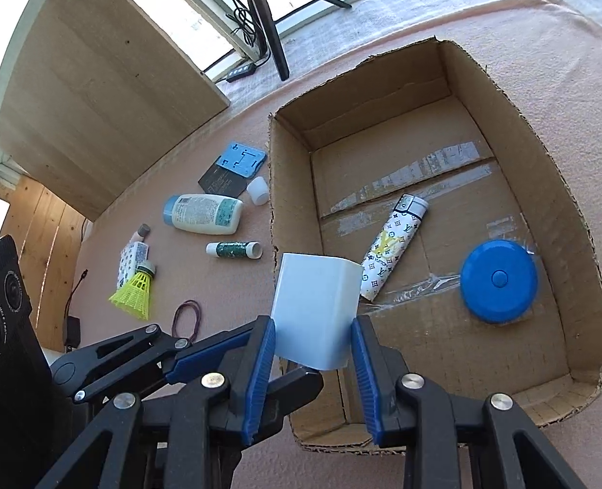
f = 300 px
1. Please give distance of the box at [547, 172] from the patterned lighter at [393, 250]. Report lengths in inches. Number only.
4.5
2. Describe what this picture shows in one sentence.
A black gripper with blue pads holds a white block by an open cardboard box, with various small items scattered on a pink cloth nearby.
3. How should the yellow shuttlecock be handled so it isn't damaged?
Hold it gently by its rounded base so the yellow skirt isn't crushed.
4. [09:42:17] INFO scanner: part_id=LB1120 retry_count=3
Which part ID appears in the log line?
LB1120
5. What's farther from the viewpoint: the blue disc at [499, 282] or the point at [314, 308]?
blue disc
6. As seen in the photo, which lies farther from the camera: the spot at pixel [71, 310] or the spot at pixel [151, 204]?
spot at pixel [71, 310]
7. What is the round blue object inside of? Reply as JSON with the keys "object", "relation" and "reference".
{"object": "round blue object", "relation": "in", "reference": "cardboard box"}
